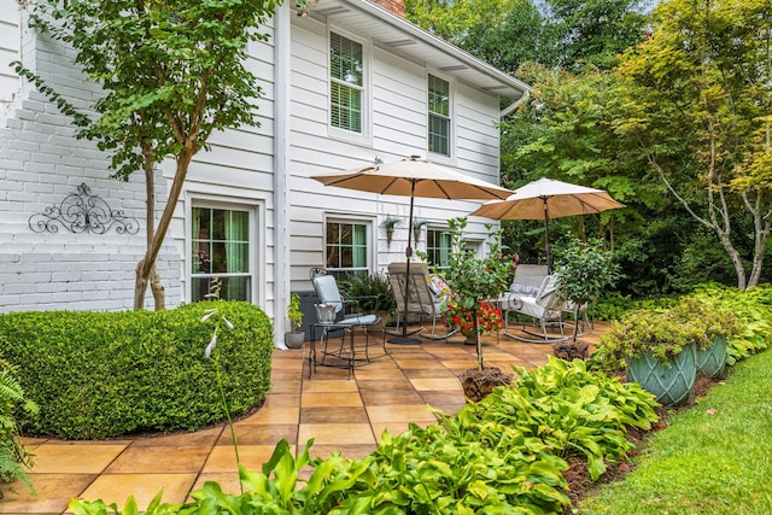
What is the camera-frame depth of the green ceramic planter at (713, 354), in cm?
425.4
